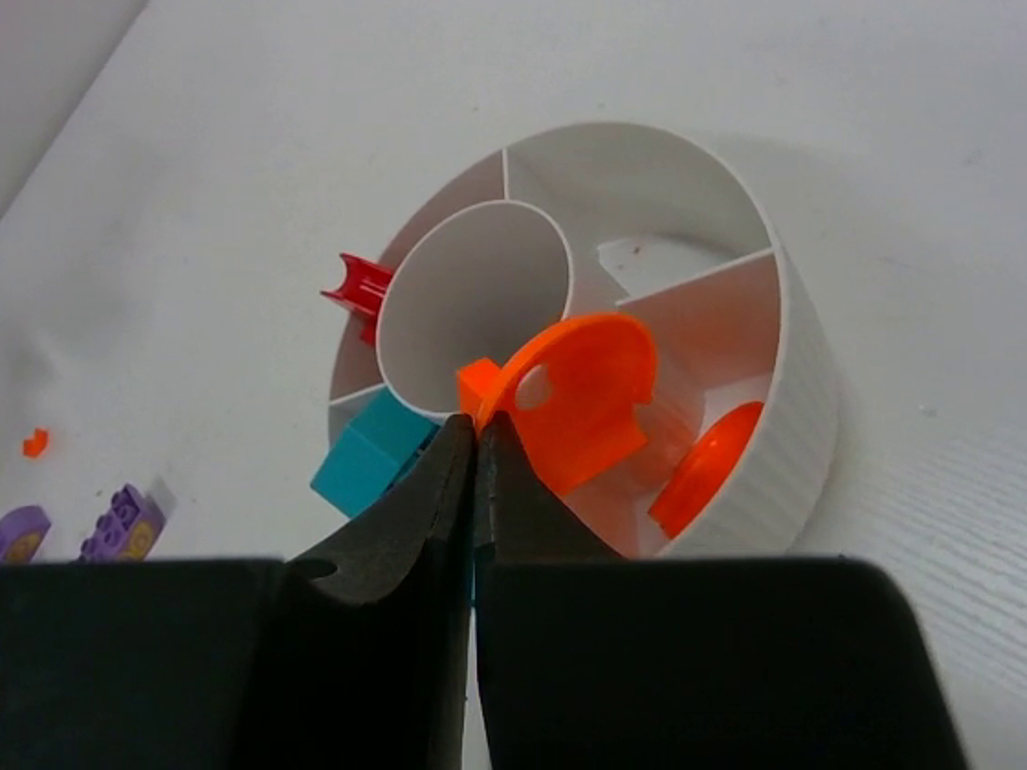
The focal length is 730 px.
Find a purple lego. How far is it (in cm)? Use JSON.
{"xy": [127, 532], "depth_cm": 40.8}
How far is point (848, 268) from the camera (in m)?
0.259
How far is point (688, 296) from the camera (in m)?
0.185
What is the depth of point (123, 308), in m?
0.562
